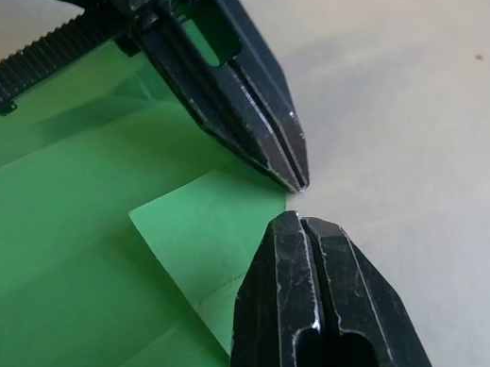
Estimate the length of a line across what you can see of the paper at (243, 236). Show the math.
Real size ≈ 4.4 cm
Edge pixels: (177, 284), (283, 207)
Size in the image = √((283 − 177)² + (284 − 207)²) = 131 px
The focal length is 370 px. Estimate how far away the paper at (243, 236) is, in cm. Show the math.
Depth = focal length × real size ÷ size in the image = 370 × 4.4 ÷ 131 = 12.4 cm
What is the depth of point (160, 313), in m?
0.104
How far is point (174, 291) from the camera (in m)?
0.107
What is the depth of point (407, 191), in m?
0.146
